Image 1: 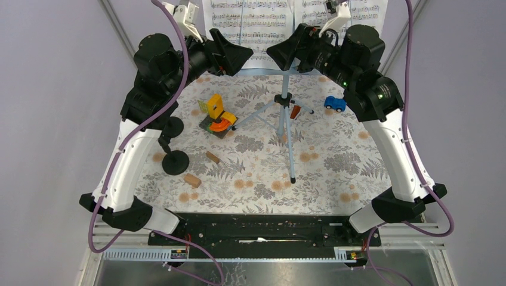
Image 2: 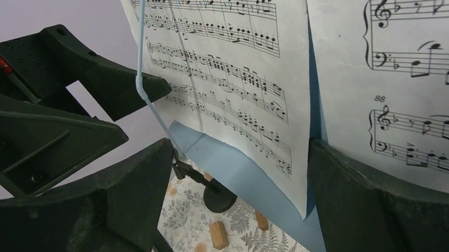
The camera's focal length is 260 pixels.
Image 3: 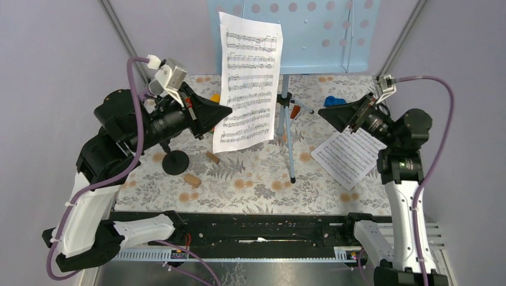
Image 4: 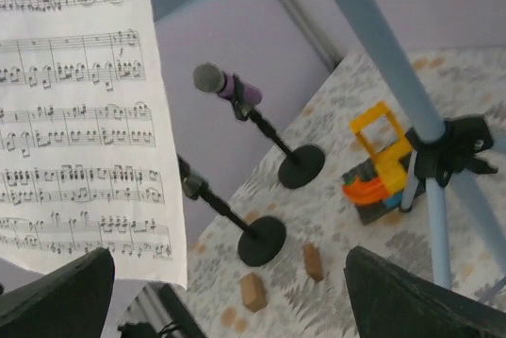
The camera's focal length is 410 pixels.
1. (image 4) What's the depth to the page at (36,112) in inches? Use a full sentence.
Measured from the camera, the page at (36,112) is 9.8 in away.
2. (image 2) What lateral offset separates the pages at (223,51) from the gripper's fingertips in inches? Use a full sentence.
The lateral offset of the pages at (223,51) from the gripper fingertips is 0.4 in to the left.
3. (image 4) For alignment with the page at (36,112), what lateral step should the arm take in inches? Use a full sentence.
The left/right displacement of the page at (36,112) relative to the tool tip is 4.7 in to the left.
